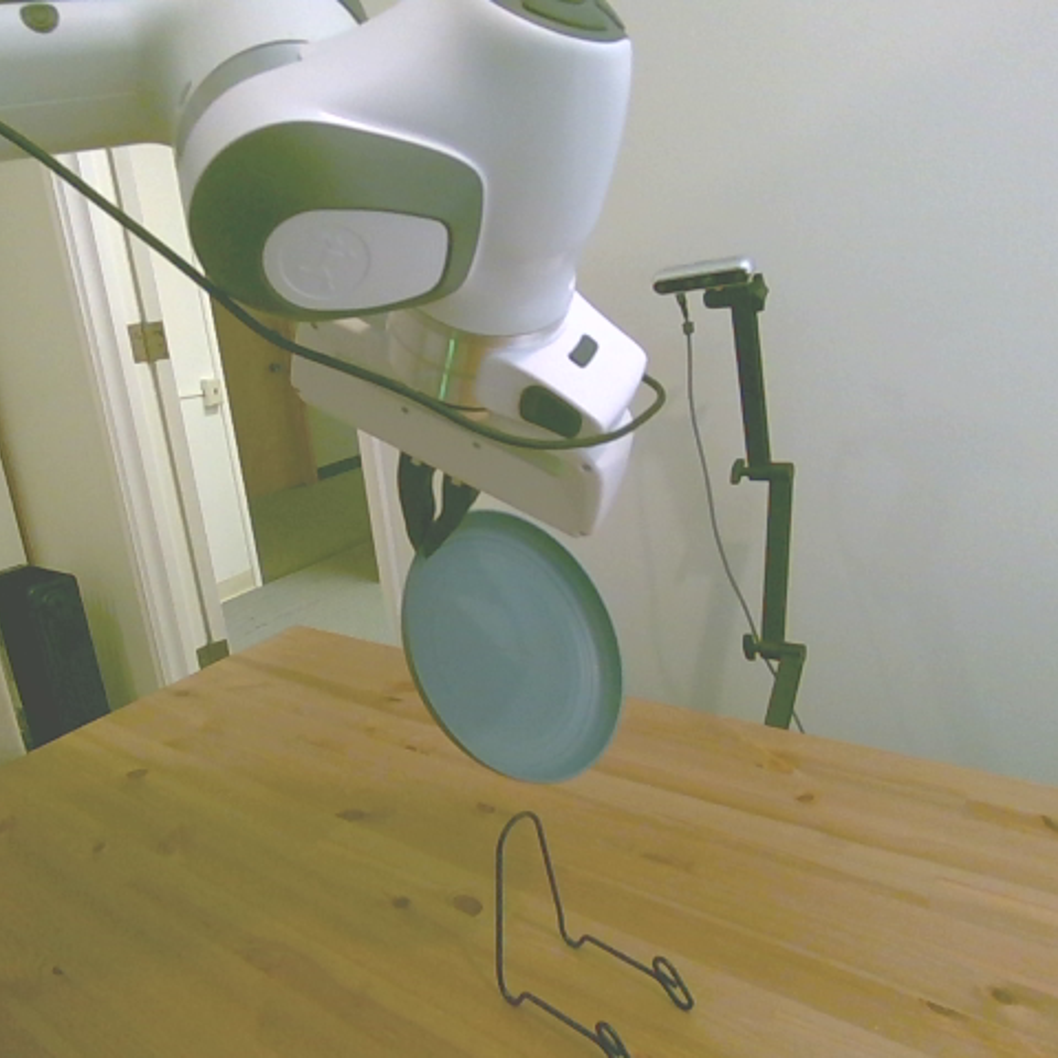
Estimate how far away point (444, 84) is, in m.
0.30
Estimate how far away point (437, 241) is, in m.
0.33
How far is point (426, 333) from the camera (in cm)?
40.0
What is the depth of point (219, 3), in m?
0.35
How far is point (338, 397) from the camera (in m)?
0.50
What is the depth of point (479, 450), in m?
0.47
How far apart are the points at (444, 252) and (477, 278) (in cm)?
3.9
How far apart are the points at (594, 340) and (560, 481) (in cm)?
7.7
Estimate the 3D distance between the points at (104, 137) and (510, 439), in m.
0.24
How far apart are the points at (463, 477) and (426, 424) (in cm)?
4.3
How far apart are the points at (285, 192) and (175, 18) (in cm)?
12.6
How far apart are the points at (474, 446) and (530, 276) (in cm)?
12.1
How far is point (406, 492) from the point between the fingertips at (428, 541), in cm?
5.4
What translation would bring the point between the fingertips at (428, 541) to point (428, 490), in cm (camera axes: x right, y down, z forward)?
0.0, -3.2, -5.4
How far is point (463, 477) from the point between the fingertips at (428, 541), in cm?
9.0
